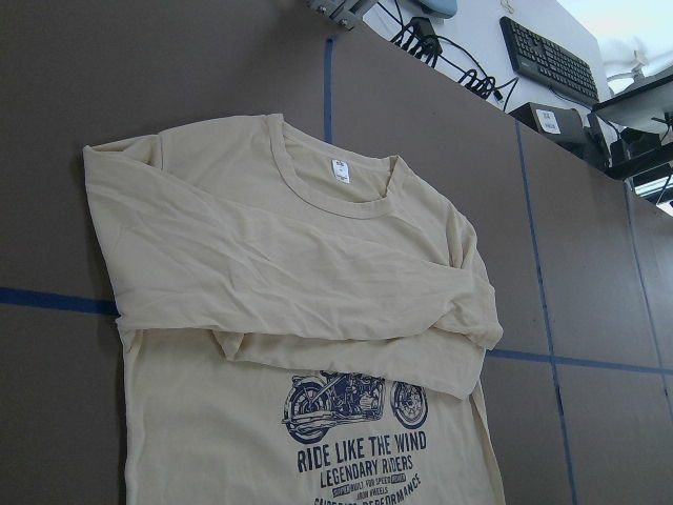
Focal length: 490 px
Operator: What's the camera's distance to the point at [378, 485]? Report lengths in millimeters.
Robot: 443 mm
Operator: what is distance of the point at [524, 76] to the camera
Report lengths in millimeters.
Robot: 1141 mm
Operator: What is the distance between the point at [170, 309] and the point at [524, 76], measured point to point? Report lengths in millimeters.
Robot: 1062 mm
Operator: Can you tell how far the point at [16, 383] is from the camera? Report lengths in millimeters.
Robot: 297 mm
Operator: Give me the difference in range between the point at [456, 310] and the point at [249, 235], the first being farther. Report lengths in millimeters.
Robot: 129 mm
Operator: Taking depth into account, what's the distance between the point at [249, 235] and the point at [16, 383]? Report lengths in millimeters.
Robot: 203 mm
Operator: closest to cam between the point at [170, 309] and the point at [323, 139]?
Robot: the point at [170, 309]
